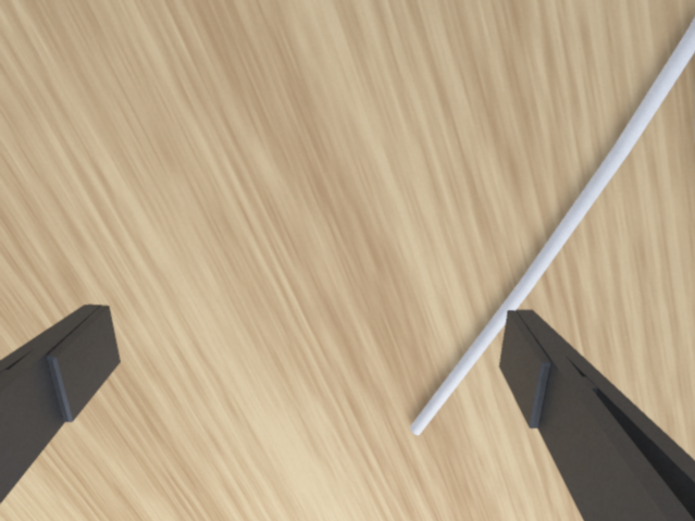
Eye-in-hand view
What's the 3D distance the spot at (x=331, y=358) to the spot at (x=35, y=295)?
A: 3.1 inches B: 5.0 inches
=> B
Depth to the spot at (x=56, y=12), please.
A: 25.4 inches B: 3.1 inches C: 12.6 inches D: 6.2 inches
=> D
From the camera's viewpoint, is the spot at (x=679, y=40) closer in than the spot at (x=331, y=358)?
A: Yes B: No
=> A
